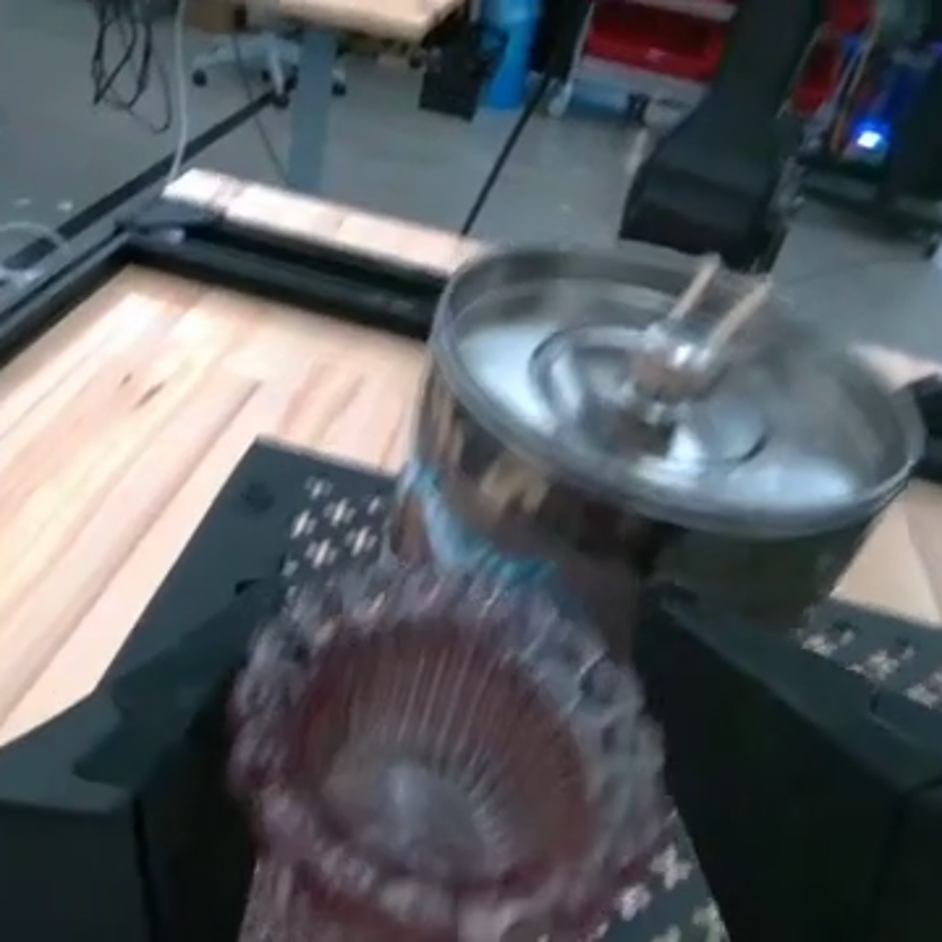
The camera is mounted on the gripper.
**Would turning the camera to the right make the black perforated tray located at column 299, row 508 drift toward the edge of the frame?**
Yes.

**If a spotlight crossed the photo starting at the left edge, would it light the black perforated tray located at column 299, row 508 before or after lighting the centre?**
Before.

